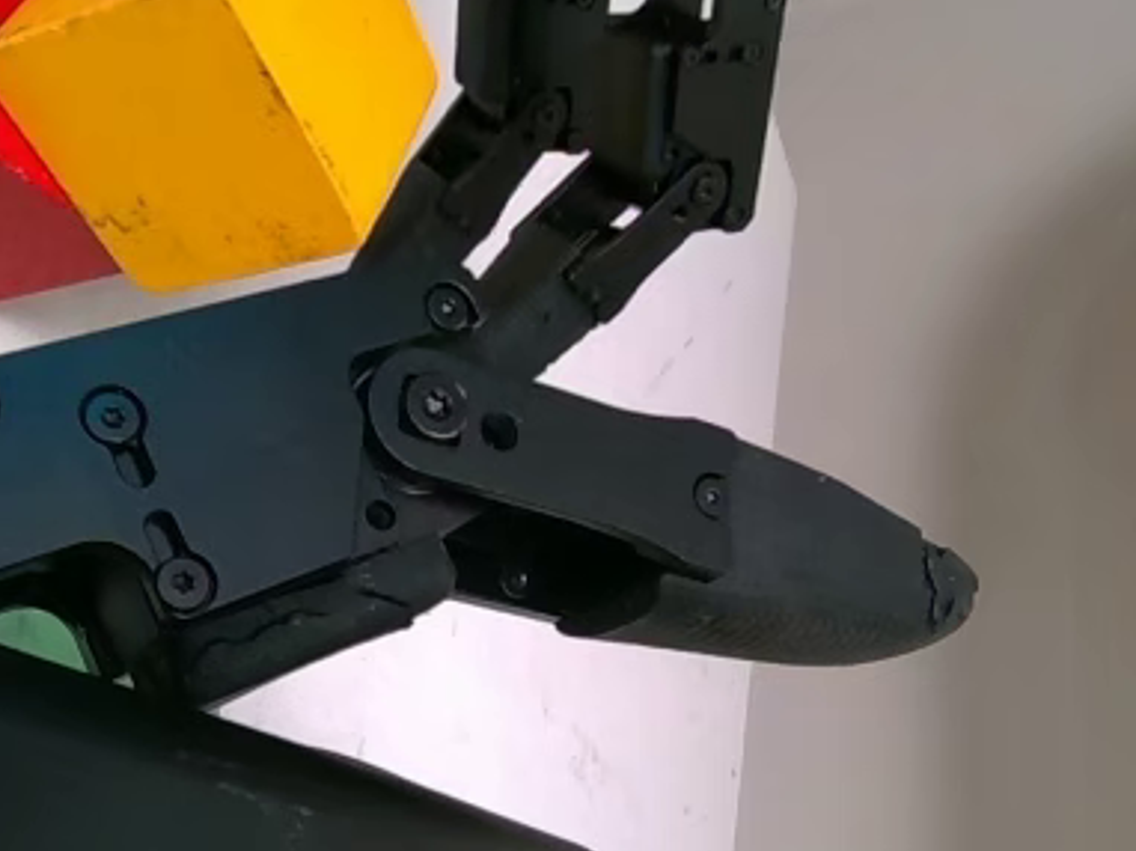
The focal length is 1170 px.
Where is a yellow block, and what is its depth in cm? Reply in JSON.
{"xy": [218, 75], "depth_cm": 16.8}
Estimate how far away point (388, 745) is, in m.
0.364
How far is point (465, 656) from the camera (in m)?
0.413
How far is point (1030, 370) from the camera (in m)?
1.074
